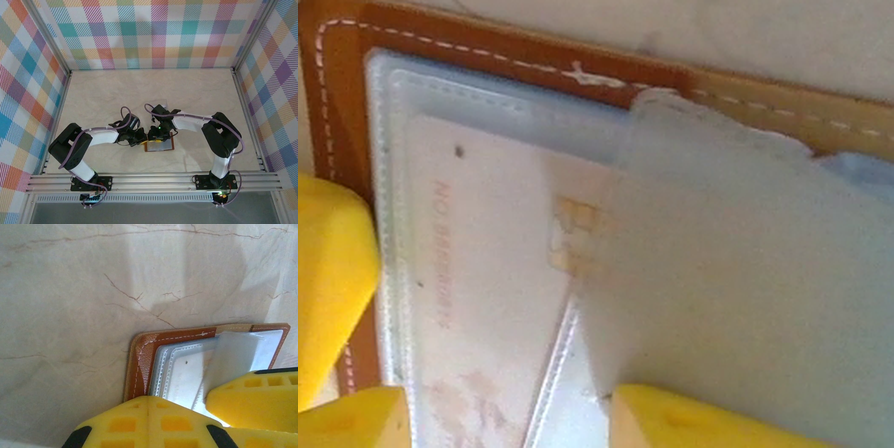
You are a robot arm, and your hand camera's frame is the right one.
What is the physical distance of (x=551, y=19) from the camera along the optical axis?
8.1 cm

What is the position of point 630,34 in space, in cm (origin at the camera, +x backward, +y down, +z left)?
(-7.9, -2.2, -0.4)

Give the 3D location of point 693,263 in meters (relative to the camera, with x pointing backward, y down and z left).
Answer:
(-0.083, 0.005, -0.011)

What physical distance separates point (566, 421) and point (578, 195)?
1.52 inches

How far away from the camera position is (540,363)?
10.1 centimetres

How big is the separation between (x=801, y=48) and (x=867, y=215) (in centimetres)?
1.9

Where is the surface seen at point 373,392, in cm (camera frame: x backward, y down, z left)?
(-8.4, 2.2, 2.8)

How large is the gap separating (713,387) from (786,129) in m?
0.035

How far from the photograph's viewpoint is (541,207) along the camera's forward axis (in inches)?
3.46

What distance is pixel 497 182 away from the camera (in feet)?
0.291

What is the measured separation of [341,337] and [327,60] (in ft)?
0.134

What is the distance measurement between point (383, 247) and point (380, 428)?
3.5 cm

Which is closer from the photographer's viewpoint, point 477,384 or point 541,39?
point 541,39

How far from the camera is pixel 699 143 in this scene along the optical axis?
0.078 metres

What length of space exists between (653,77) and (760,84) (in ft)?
0.038

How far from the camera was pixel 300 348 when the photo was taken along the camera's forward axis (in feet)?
0.283

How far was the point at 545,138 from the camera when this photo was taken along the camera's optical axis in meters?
0.083

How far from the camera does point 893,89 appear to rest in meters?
0.073

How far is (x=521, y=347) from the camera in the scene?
101 millimetres

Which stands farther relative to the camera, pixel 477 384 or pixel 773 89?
pixel 477 384
